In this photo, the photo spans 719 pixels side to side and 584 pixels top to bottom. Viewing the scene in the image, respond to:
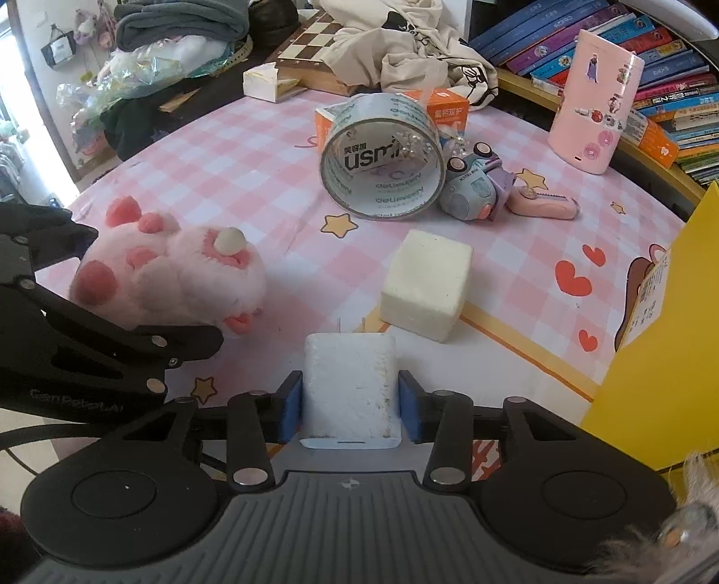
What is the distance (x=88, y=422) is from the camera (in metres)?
0.08

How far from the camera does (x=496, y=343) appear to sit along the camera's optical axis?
0.603 feet

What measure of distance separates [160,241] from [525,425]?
163 mm

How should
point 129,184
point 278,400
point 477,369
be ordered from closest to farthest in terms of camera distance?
point 278,400 < point 477,369 < point 129,184

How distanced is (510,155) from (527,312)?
0.21m

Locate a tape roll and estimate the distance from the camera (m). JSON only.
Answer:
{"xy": [382, 157], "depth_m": 0.267}

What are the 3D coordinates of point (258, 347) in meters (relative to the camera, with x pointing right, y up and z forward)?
(-0.051, -0.027, 0.186)

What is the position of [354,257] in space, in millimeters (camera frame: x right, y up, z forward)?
(4, 28, 222)

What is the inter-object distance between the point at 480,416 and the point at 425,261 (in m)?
0.11

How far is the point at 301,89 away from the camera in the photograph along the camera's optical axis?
1.325 feet

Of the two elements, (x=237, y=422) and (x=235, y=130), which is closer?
(x=237, y=422)

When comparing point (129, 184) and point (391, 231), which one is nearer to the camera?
point (391, 231)

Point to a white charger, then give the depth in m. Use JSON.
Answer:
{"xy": [351, 387], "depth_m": 0.131}

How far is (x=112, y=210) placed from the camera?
0.15 metres

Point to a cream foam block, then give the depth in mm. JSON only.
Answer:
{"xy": [427, 288], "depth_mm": 172}

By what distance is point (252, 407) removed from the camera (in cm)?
8.8

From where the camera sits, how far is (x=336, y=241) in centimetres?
23.1

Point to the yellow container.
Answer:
(665, 360)

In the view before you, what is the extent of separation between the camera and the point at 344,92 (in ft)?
1.26

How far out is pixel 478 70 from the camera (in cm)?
33.0

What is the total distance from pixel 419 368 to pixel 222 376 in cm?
10.9
